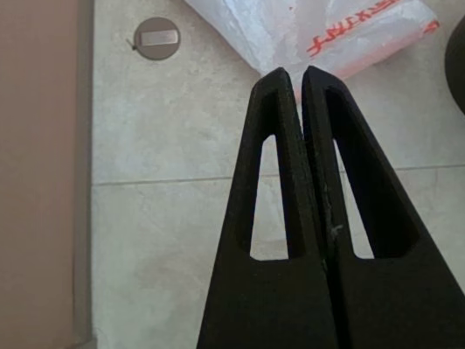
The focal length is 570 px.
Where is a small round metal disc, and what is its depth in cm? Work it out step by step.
Location: (158, 33)
Edge pixels: (134, 38), (179, 38)
Size in the image = 179 − 134 = 45 px
Physical size ≈ 5.8 cm
Distance = focal length × physical size ÷ size in the image = 570 × 5.8 ÷ 45 = 73.5 cm
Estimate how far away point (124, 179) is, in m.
0.664
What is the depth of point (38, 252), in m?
0.498
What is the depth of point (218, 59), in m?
0.724
